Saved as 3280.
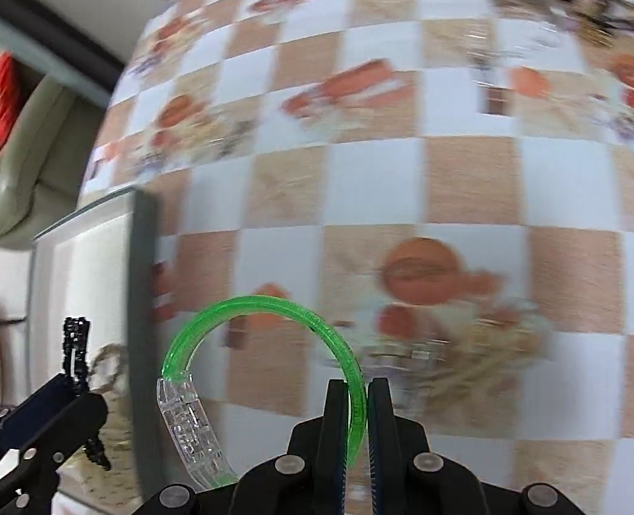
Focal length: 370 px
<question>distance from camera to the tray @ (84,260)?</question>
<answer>35.4 centimeters</answer>
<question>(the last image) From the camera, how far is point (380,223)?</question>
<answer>23.6 centimeters</answer>
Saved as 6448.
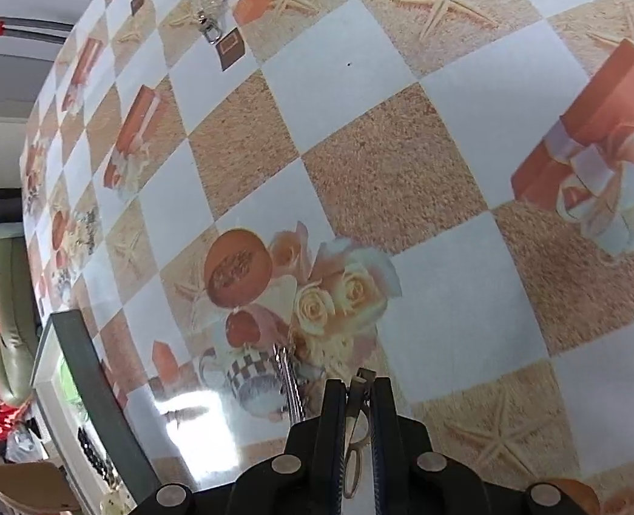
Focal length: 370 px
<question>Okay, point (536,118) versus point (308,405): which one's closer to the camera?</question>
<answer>Point (536,118)</answer>
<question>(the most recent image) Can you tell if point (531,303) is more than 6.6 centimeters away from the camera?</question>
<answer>Yep</answer>
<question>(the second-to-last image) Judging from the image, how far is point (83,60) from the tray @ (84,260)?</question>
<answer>80.2 centimeters</answer>
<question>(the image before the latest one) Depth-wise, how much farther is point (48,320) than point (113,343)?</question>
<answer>6.2 centimeters</answer>
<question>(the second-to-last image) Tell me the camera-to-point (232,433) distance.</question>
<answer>24.3 centimeters</answer>
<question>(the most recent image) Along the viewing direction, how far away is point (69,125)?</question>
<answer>33.1 centimeters</answer>
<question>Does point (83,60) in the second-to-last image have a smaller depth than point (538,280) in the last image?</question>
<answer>Nope</answer>
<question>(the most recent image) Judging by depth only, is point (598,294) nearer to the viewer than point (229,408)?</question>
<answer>Yep</answer>
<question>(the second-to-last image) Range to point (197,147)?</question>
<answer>32.3 centimeters</answer>
